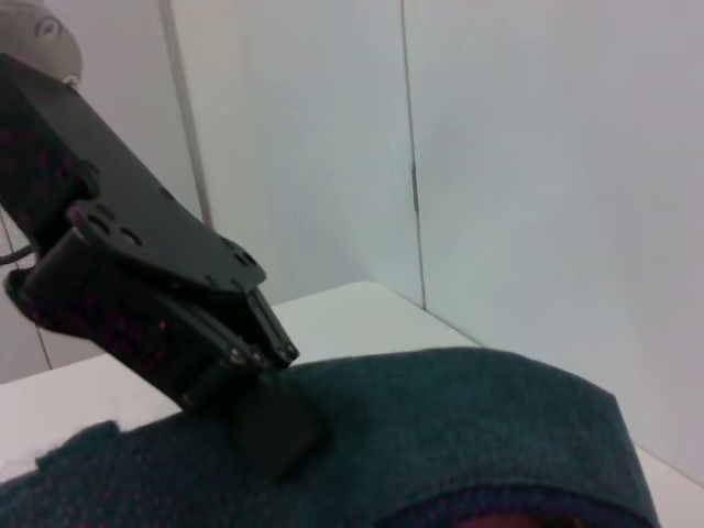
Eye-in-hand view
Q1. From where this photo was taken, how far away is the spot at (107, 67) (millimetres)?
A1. 1046

